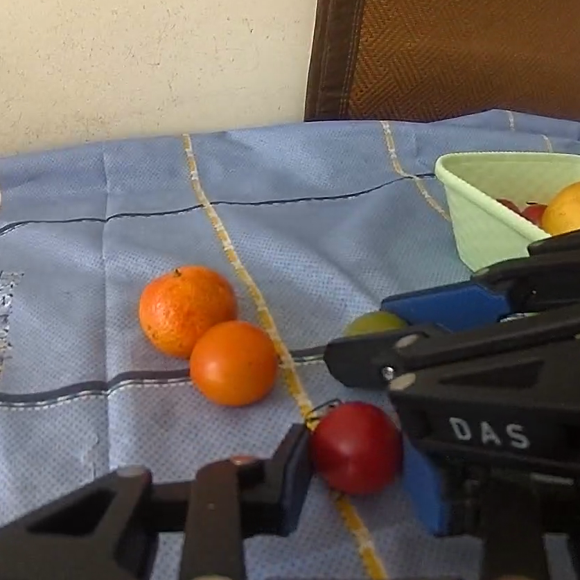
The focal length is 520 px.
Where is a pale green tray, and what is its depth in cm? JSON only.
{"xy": [490, 232], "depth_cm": 24.9}
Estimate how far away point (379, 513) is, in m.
0.154
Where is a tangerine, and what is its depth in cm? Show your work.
Pixel: (183, 301)
Edge pixels: (147, 337), (221, 276)
Span in pixels = √((221 - 147)² + (337 - 276)²) = 96 px
Physical span ≈ 3.7 cm
Depth = focal length × physical span / span in pixels = 520 × 3.7 / 96 = 20.0 cm
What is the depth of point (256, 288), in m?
0.244
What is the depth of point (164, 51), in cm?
33.7
